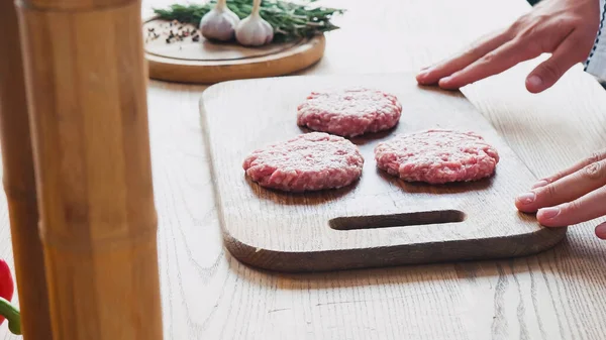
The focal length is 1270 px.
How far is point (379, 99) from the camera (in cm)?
119.1
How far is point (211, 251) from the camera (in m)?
0.98
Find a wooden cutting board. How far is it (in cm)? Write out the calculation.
Pixel: (374, 198)
Endpoints: (210, 155), (565, 228)
Apparent size = √((565 − 210)² + (228 − 155)²) = 362 px
Real size ≈ 29.4 cm
Distance from the camera = focal length × real size / apparent size = 1270 × 29.4 / 362 = 103.1 cm
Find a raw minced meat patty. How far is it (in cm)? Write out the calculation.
Pixel: (437, 156)
Endpoints: (375, 155), (498, 157)
Apparent size = √((498 − 375)² + (157 − 155)²) = 123 px
Real size ≈ 10.5 cm
Distance from the camera = focal length × real size / apparent size = 1270 × 10.5 / 123 = 108.4 cm
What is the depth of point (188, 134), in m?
1.17
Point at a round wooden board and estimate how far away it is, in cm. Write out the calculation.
Pixel: (220, 57)
Endpoints: (145, 52), (319, 59)
Apparent size = √((319 − 145)² + (59 − 52)²) = 174 px
Real size ≈ 18.1 cm
Distance from the camera = focal length × real size / apparent size = 1270 × 18.1 / 174 = 132.1 cm
